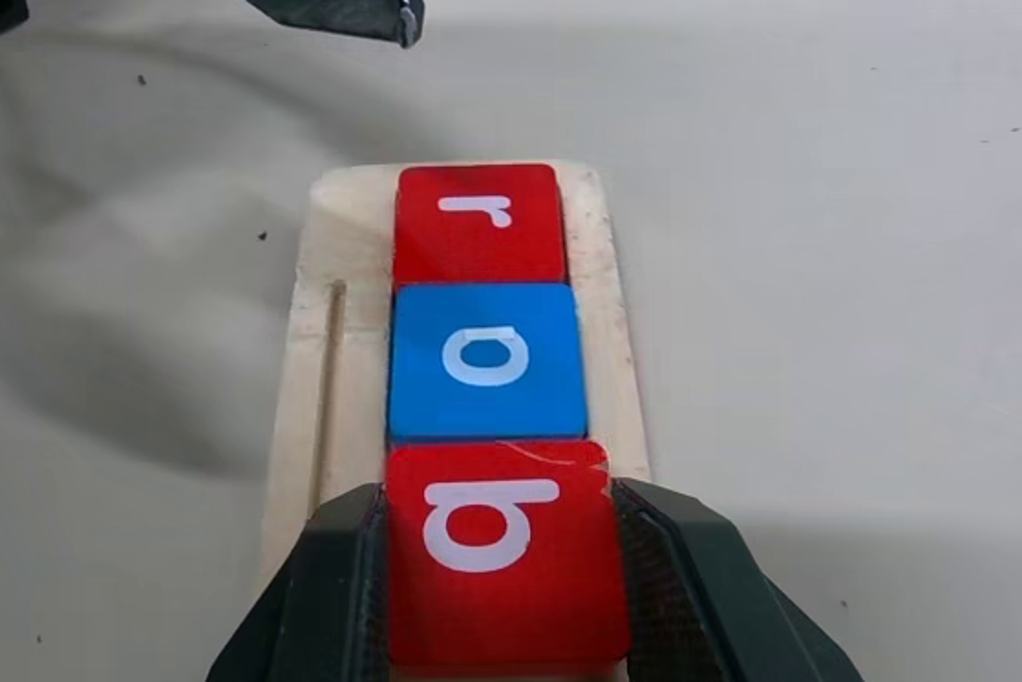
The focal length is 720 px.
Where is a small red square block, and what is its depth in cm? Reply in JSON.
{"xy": [503, 545], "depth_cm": 9.3}
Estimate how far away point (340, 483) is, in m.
0.12
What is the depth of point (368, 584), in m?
0.07
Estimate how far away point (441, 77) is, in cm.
17.6
